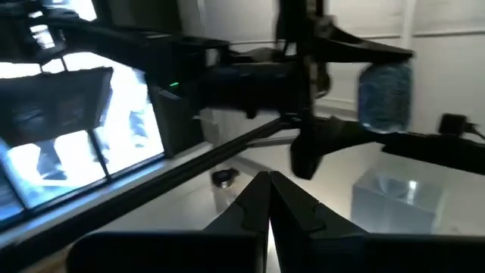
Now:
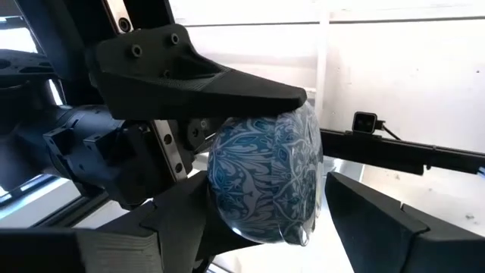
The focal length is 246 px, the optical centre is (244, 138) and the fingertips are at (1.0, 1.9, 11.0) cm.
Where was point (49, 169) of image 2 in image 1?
[213, 104]
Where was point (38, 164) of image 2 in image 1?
[208, 100]
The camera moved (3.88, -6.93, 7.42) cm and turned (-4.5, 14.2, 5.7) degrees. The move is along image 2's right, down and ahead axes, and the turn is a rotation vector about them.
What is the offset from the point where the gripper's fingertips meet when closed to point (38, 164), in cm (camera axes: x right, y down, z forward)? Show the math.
Same point in image 1: (208, 100)
Lens distortion: small
Without the rotation = (208, 100) rotated by (4.5, -14.2, -5.7) degrees = (136, 84)
Disparity in x = 136 - 38 = 98 px
Pixels from centre = 136 - 244 = -108 px
Depth = (focal length * move right - pixels from centre * move ahead) / disparity = (246 * 3.88 - (-108) * 7.42) / 98 = (954.48 - (-801.36)) / 98 = 1755.84 / 98 = 17.9 cm
Right of the camera: about -15.2 cm
Down from the camera: about 1.9 cm
From the fingertips = (right, down, depth) - fingertips = (-15.2, 1.9, 17.9) - (1.0, 1.9, 11.0) = (-16.2, 0.0, 6.9) cm
Would the fingertips close on that exact spot? no
